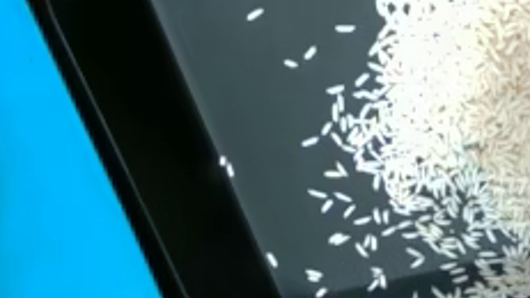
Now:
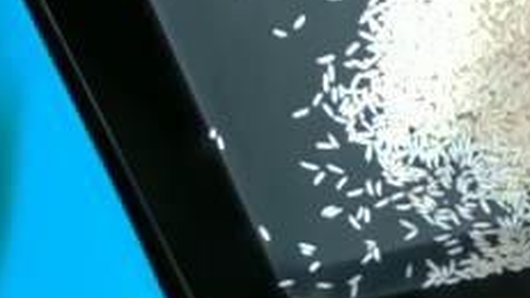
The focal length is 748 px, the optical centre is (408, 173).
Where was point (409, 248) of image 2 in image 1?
[415, 276]
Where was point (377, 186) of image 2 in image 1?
[384, 215]
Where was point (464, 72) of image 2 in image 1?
[471, 104]
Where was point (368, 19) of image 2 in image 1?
[377, 51]
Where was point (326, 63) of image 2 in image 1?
[336, 93]
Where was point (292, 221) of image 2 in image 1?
[299, 247]
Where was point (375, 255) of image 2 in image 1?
[381, 282]
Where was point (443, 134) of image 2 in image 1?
[450, 164]
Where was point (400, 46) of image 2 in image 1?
[409, 78]
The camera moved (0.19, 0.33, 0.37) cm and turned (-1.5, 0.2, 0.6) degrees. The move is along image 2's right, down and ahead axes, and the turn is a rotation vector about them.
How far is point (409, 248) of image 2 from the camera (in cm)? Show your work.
Match in image 1: (415, 276)
Lens distortion: small
With the camera's turn undone = (415, 276) rotated by (1.5, -0.2, -0.6) degrees = (413, 256)
Shift in y = 256 - 248 = 8 px, too small to triangulate
Estimated depth ≈ 28.5 cm
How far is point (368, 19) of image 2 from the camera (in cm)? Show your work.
Match in image 1: (377, 51)
Lens distortion: small
With the camera's turn undone = (377, 51) rotated by (1.5, -0.2, -0.6) degrees = (373, 31)
Shift in y = 31 - 19 = 12 px
Pixels from centre = 31 - 173 = -142 px
Depth = (focal length · move down - pixels from centre · move ahead) / shift = (748 · 0.33 - (-142) · 0.37) / 12 = (246.84 - (-52.54)) / 12 = 299.38 / 12 = 24.9 cm
